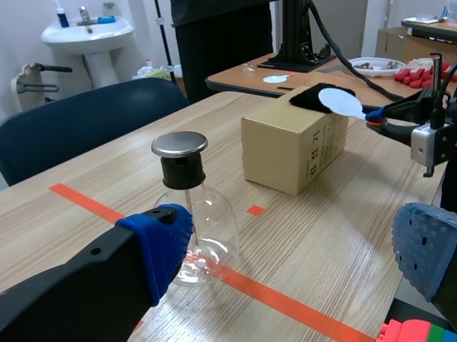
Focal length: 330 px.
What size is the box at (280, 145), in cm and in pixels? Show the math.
Physical span ≈ 14.2 cm
Edge pixels: (248, 179), (314, 111)
Span in pixels = √((314 − 248)² + (179 − 111)²) = 95 px
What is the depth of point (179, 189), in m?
0.30
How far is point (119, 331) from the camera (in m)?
0.09
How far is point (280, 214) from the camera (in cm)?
45.0
